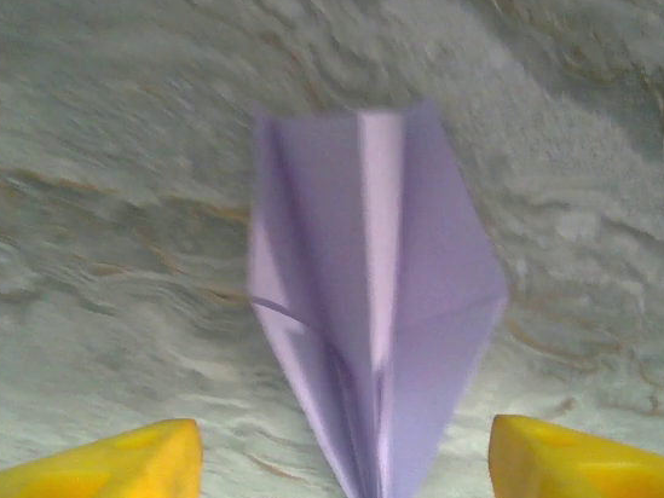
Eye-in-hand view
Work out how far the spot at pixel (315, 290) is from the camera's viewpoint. 8.1 inches, roughly.
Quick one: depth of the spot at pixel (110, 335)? Somewhere near 8.2 inches.
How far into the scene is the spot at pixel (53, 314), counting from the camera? That's 8.2 inches.
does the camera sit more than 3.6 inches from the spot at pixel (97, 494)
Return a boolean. false
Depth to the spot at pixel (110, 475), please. 2.7 inches.
